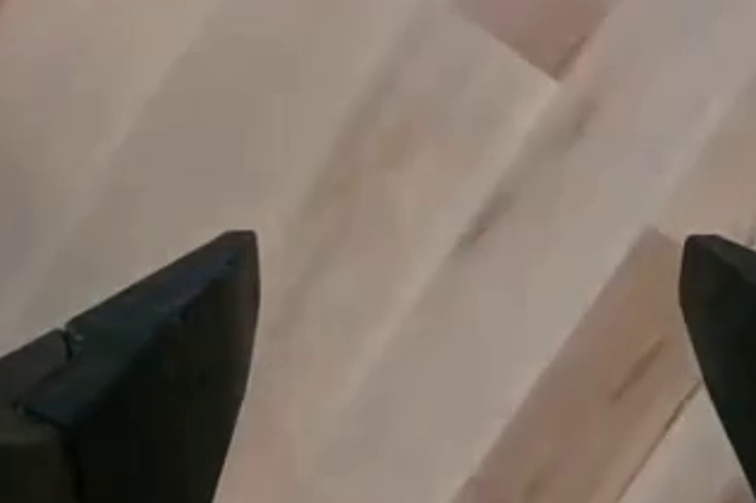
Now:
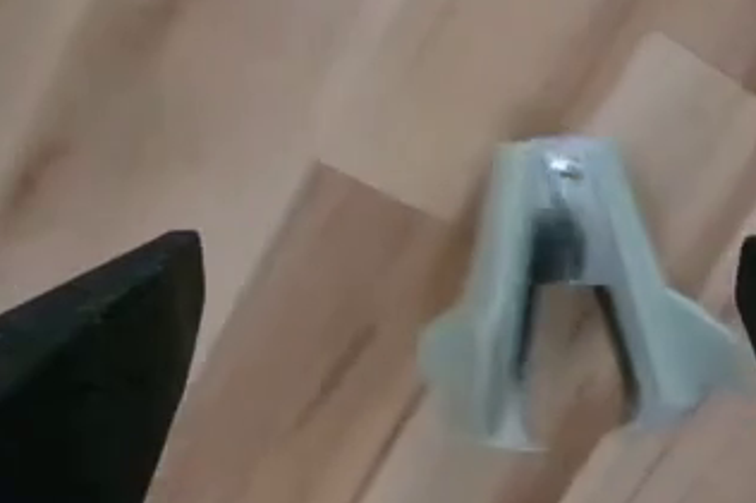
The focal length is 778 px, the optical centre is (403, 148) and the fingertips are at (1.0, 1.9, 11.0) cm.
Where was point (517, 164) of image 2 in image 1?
out of view
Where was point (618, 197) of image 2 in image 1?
out of view
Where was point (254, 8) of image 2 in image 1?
[626, 131]
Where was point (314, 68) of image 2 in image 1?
[654, 168]
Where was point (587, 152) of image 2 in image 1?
out of view
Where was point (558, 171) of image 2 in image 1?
out of view
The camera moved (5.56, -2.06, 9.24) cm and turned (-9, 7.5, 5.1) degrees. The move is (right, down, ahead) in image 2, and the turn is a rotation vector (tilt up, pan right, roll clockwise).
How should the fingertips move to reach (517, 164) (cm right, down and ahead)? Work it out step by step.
Match in image 1: out of view, so can't triangulate
Depth by eye ≈ 13.7 cm
Right of the camera = (x − centre x) × depth / focal length = (517 − 403) × 13.7 / 778 = 2.0 cm
Down from the camera = (y − centre y) × depth / focal length = (164 − 148) × 13.7 / 778 = 0.3 cm
From the fingertips = (right, down, depth) − fingertips = (2.0, 0.3, 13.7) − (1.0, 1.9, 11.0) = (1.0, -1.6, 2.7) cm
Would closing now pinch that exact spot? no
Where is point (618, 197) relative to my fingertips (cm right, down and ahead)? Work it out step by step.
Match in image 1: out of view, so can't triangulate
Depth by eye ≈ 13.6 cm
Right of the camera = (x − centre x) × depth / focal length = (618 − 403) × 13.6 / 778 = 3.8 cm
Down from the camera = (y − centre y) × depth / focal length = (197 − 148) × 13.6 / 778 = 0.9 cm
From the fingertips = (right, down, depth) − fingertips = (3.8, 0.9, 13.6) − (1.0, 1.9, 11.0) = (2.8, -1.0, 2.6) cm
Would closing now pinch that exact spot? no
